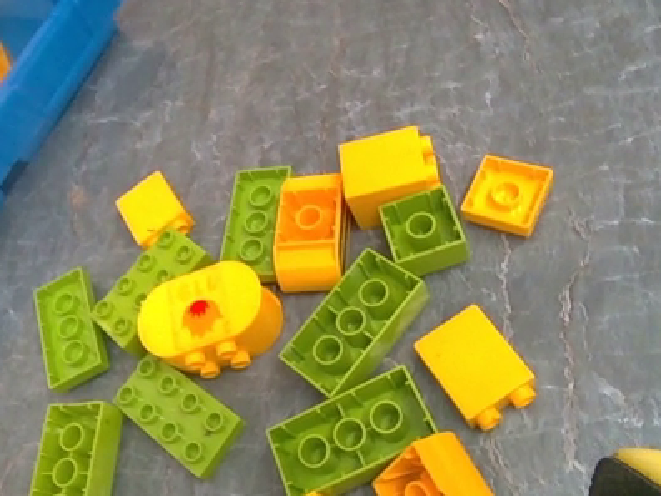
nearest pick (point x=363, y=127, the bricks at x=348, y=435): bricks at x=348, y=435
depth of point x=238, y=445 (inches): 11.7
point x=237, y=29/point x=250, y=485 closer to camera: point x=250, y=485
